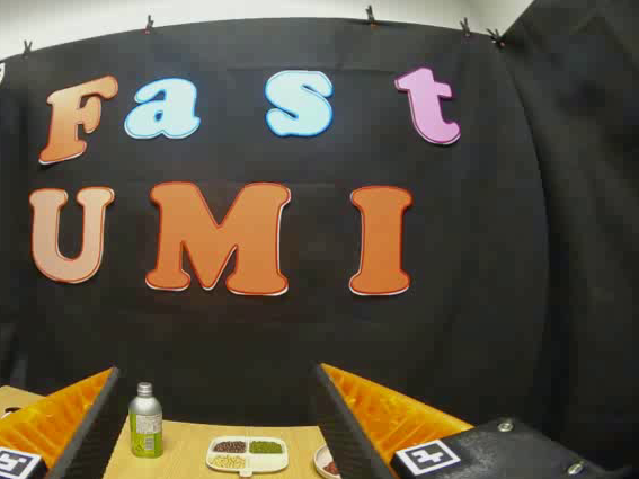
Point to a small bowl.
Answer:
(327,466)

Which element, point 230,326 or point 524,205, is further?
point 524,205

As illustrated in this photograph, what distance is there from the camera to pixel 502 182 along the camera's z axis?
1051 millimetres

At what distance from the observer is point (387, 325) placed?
3.170ft

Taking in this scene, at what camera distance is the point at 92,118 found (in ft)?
3.15

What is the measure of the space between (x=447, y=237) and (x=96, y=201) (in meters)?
1.02

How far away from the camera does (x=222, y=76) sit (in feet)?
3.31

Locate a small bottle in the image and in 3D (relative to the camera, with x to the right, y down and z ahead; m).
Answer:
(145, 420), at (-0.299, 0.405, 0.566)

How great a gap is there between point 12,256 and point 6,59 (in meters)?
1.06

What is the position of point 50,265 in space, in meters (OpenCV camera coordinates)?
(-0.806, 0.105, 0.907)

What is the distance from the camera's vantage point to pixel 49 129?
953 mm

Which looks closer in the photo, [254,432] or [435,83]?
[254,432]

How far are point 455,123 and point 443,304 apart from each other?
0.62m

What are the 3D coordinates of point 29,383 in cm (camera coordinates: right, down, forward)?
(-93.4, 60.4, 88.4)

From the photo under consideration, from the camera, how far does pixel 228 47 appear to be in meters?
1.04

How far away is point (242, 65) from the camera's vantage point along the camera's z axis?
40.32 inches

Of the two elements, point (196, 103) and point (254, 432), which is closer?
point (254, 432)

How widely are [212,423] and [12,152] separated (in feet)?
4.06

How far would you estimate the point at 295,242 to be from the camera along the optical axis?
957mm

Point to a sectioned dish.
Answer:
(248, 454)
